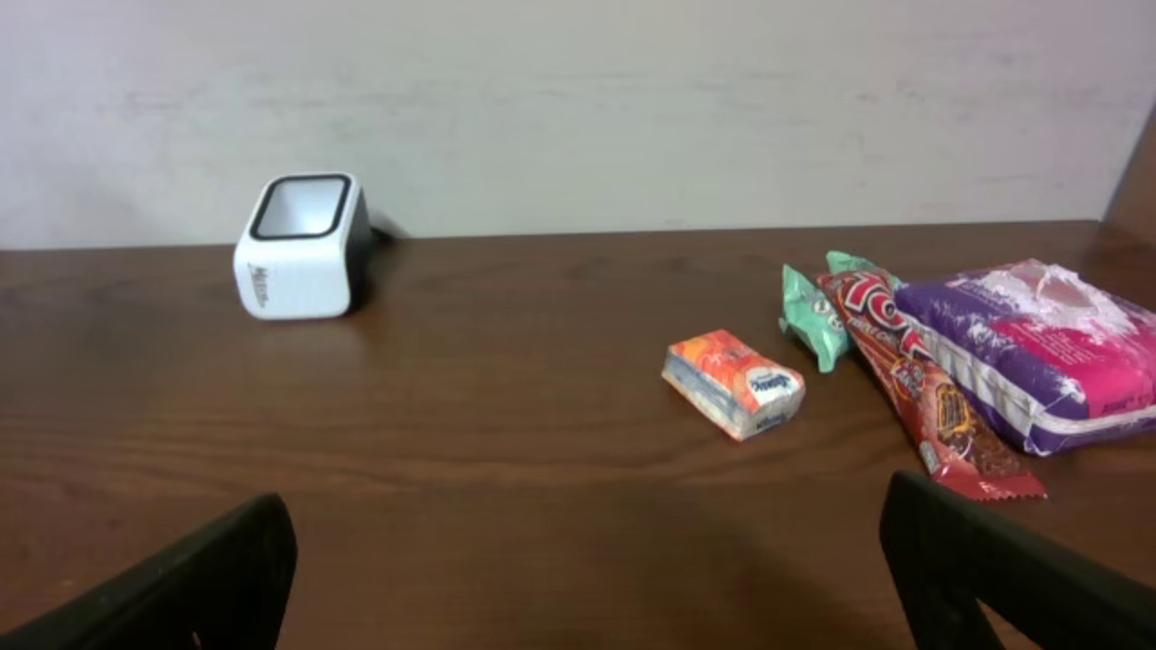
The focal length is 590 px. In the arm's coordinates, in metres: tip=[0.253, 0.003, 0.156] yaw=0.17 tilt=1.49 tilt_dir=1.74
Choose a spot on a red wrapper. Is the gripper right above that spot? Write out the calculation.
Red wrapper: at (969, 459)
Spot straight below the gripper: below the image
Error right in the image ≈ 0.206 m
Error up in the image ≈ 0.170 m
Image right, in the arm's axes = (cos(yaw), sin(yaw)) = (cos(0.17), sin(0.17)) = (0.986, 0.169)
Image up, in the arm's axes = (-sin(yaw), cos(yaw)) = (-0.169, 0.986)
Move = error right × image right + error up × image up = 0.206 × (0.986, 0.169) + 0.170 × (-0.169, 0.986) = (0.174, 0.202) m
Target = tip + move = (0.253, 0.003) + (0.174, 0.202) = (0.427, 0.205) m
Distance to move = √(0.174² + 0.202²) = 0.267 m
Lined up (within 0.02 m)? 0.267 ≥ 0.02, so no
